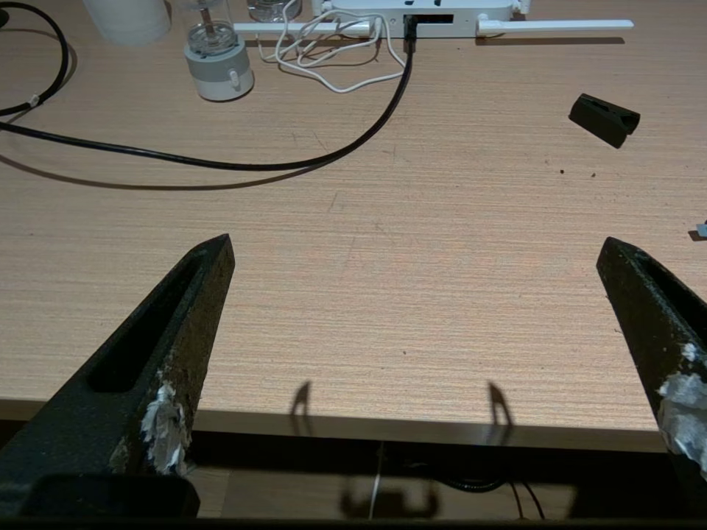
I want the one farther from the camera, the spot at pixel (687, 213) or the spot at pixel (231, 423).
The spot at pixel (687, 213) is the farther one.
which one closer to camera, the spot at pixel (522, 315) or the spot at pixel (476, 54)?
The spot at pixel (522, 315) is closest.
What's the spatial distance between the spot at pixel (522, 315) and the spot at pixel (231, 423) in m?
My estimate is 0.196 meters.
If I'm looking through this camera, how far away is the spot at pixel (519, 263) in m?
Estimated at 0.334 meters.
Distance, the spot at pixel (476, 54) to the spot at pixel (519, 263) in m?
roughly 0.269 meters
